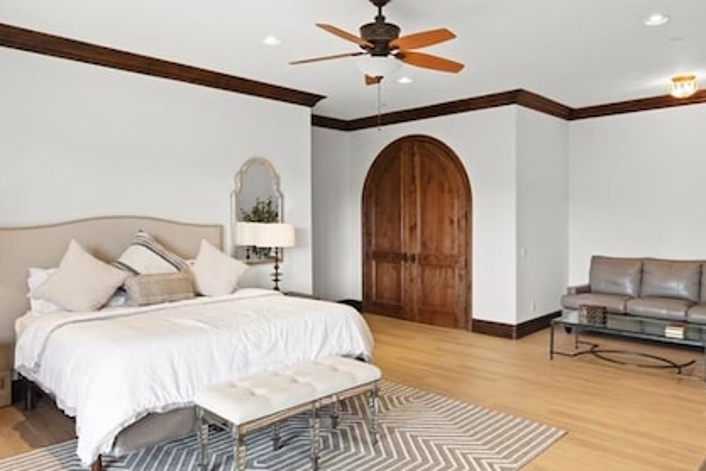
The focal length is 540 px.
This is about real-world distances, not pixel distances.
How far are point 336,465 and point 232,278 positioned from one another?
222 centimetres

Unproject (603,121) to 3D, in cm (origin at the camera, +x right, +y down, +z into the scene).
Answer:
(317, -144, 674)

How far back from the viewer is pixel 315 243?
7.92 meters

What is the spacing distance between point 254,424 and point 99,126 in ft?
10.2

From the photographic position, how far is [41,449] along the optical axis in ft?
11.0

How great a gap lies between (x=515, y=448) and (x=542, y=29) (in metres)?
2.98

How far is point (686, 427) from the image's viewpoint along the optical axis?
3601 mm

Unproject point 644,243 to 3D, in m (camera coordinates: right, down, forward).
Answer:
(3.52, 0.09, 6.44)

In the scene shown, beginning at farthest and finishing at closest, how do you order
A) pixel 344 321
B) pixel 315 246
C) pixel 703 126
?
pixel 315 246 > pixel 703 126 > pixel 344 321

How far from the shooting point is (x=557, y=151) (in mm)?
6841

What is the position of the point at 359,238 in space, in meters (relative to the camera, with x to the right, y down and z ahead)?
(0.10, 0.04, 7.84)

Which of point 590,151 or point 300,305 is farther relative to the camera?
point 590,151

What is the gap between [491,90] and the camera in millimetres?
5917

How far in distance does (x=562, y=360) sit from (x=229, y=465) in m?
3.52

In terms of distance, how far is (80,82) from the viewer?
449cm

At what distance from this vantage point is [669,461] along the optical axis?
10.2 ft

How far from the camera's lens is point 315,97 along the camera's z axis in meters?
6.14

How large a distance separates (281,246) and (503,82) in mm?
2845

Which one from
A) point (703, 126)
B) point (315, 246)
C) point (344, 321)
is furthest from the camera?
point (315, 246)

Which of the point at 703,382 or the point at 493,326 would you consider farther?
the point at 493,326

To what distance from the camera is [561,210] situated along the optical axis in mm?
6952

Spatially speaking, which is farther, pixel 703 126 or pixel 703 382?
pixel 703 126

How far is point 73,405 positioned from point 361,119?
551 centimetres
